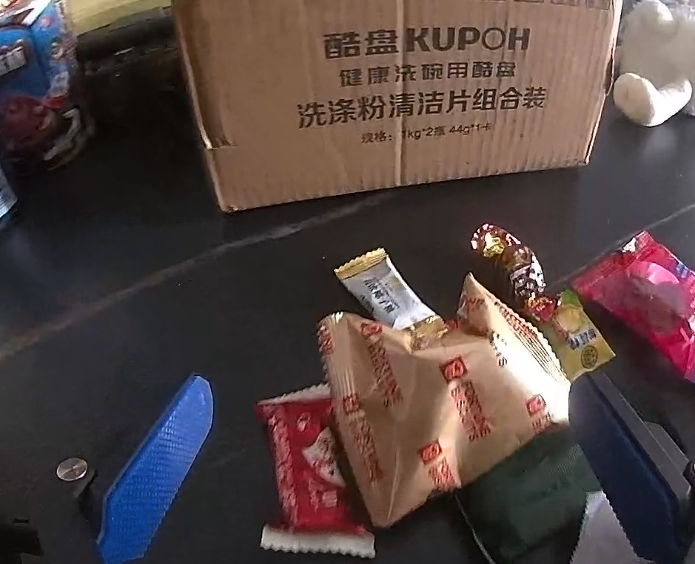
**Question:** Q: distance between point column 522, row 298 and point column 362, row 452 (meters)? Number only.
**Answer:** 0.101

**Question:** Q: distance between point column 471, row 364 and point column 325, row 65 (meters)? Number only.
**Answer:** 0.146

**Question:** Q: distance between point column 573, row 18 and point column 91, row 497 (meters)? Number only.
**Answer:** 0.260

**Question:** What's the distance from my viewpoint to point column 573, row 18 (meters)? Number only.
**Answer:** 0.179

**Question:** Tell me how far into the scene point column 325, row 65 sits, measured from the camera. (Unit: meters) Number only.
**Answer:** 0.190

